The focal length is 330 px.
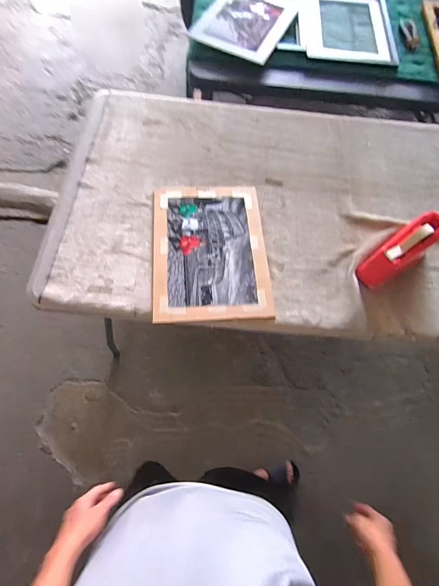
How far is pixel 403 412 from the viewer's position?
137.8 centimetres

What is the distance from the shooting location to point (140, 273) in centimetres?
75.7

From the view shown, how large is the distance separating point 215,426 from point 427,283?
0.992 meters

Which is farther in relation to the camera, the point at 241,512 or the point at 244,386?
the point at 244,386

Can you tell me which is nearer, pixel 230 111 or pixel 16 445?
pixel 230 111

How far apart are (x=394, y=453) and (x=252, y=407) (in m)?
0.606

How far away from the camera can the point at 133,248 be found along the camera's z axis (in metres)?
0.785

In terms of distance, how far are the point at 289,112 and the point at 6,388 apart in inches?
59.32

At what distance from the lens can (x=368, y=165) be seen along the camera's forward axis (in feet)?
3.156

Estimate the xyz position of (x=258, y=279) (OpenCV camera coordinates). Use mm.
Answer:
(91, -33, 768)

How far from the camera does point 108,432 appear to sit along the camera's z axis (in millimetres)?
1321

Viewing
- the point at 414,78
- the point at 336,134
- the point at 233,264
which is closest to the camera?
the point at 233,264

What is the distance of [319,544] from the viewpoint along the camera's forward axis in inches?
48.40

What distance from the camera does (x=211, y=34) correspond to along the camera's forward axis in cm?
107.5

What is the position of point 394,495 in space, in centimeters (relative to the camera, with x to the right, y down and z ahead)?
(70.2, 81.4, 131.8)

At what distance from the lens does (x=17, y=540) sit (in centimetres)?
119.5

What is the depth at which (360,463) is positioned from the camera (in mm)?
1339

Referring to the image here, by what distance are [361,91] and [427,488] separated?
150.1 centimetres

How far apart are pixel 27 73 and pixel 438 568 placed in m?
3.365

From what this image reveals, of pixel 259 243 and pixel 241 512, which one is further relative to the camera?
pixel 259 243

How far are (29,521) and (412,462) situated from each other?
4.917ft

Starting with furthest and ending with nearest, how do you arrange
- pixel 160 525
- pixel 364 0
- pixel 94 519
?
1. pixel 364 0
2. pixel 94 519
3. pixel 160 525

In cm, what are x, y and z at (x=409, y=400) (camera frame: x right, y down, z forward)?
(80.2, 45.3, 138.8)
